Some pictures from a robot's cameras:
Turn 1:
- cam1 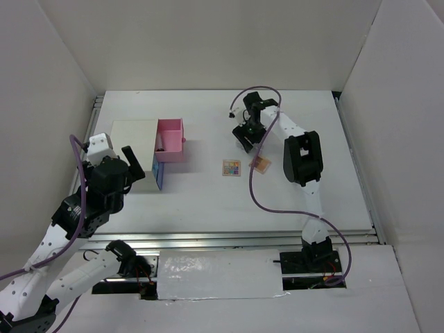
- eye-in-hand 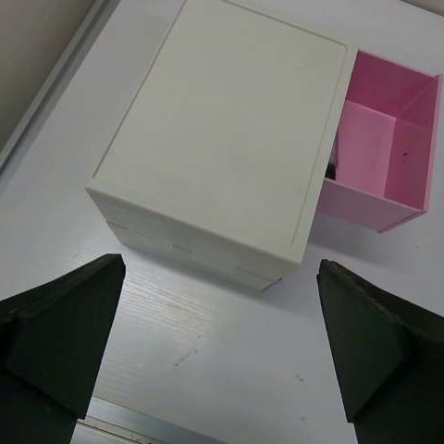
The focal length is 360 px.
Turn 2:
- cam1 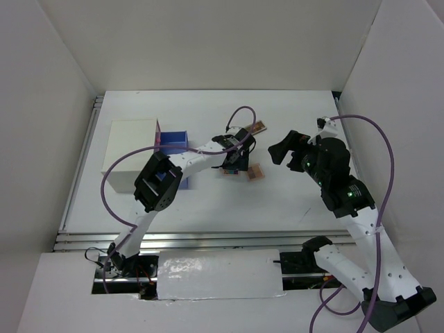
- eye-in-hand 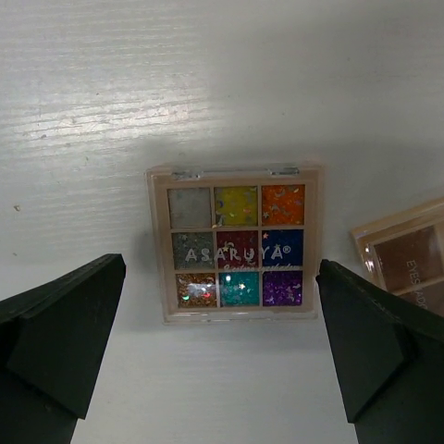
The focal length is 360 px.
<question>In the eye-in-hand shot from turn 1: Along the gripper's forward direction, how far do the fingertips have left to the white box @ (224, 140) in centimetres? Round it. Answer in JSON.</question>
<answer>{"estimate_cm": 15}</answer>
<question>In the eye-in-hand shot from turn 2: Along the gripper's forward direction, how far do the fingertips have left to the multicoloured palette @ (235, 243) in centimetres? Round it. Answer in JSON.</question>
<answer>{"estimate_cm": 1}</answer>
